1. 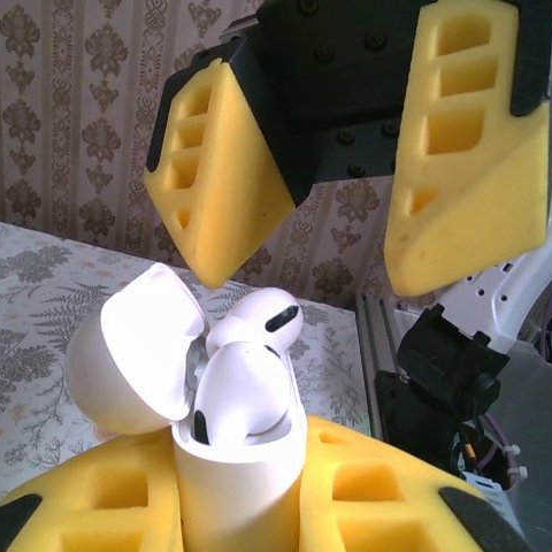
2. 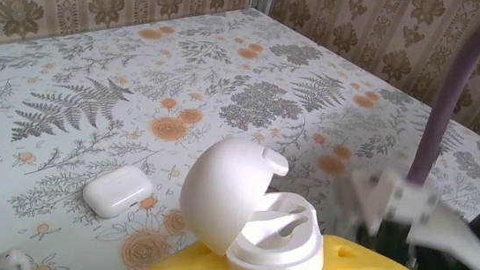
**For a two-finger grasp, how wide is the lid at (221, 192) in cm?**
1.6 cm.

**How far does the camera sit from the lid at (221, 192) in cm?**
6.7 cm.

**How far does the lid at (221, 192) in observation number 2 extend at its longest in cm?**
2.4 cm.

